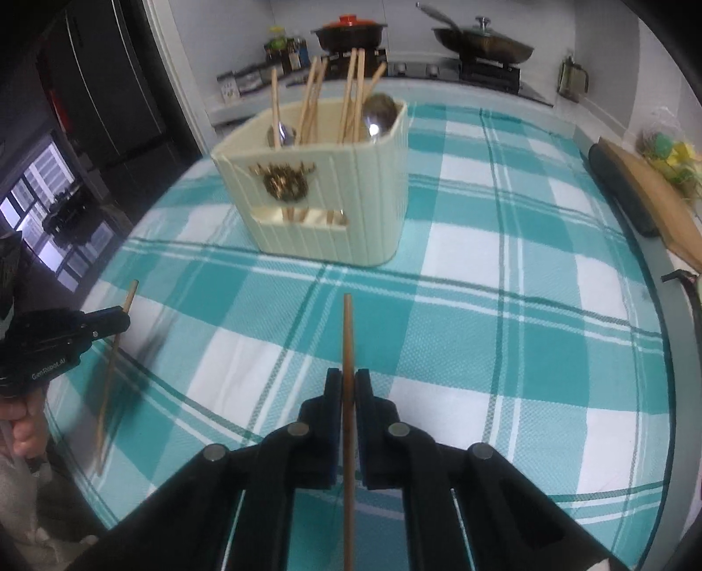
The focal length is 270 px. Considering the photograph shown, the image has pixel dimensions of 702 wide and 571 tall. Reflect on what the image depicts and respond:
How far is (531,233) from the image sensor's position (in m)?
0.259

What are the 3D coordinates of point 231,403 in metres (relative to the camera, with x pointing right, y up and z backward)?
(-0.098, -0.095, -0.191)

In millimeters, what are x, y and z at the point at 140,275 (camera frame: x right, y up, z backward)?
(-306, 20, -308)

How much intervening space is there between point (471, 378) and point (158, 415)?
0.280 meters

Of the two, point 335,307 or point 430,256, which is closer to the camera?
point 335,307

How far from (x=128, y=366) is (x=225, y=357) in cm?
14.5

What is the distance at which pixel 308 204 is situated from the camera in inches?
8.24

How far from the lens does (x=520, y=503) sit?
39 mm

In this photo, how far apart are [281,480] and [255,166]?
0.668ft

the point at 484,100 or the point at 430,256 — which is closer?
the point at 430,256

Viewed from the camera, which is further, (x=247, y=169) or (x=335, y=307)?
(x=335, y=307)

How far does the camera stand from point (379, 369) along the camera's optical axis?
19.8cm

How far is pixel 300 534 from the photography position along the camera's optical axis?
0.413ft

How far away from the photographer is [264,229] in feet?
0.828

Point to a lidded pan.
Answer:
(483, 39)

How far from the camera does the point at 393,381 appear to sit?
19.0 centimetres

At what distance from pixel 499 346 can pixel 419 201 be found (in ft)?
0.625

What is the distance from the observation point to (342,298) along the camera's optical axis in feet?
0.783
